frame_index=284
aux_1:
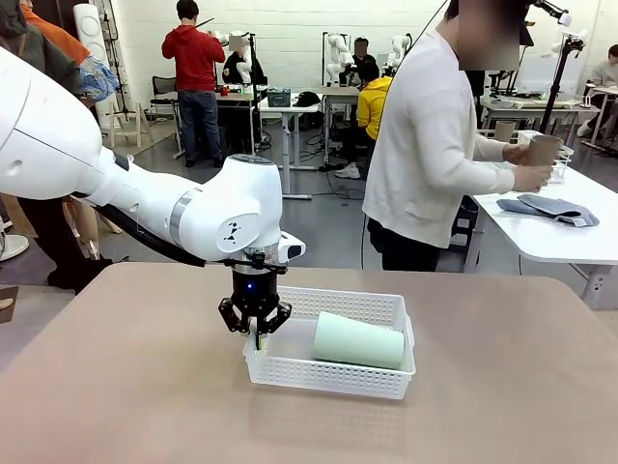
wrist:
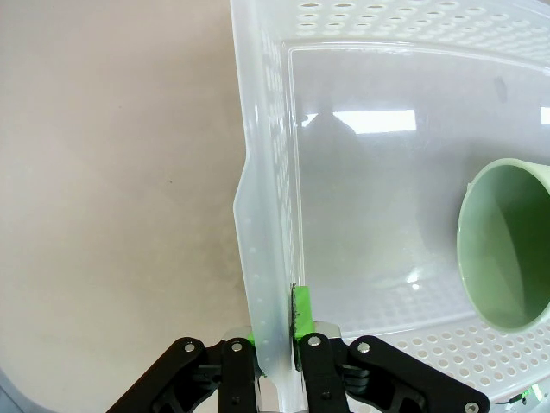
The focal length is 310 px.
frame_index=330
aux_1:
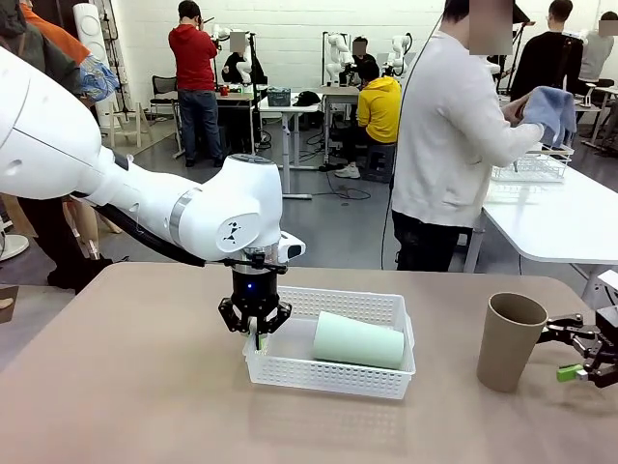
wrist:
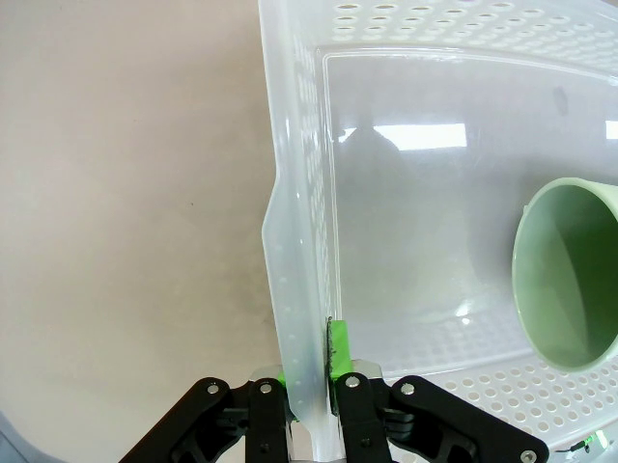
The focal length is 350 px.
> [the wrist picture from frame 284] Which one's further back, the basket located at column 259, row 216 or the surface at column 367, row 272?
The surface at column 367, row 272.
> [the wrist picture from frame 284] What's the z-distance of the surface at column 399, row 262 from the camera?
20.2 cm.
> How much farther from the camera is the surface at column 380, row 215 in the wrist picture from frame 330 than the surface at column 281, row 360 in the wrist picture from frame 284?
7.9 cm.
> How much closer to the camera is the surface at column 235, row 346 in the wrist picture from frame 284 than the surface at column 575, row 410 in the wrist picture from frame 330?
6.8 cm.
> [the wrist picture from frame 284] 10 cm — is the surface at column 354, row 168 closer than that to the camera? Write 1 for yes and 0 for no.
0
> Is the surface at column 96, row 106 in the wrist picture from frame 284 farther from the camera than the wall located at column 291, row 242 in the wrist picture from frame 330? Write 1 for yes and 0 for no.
1
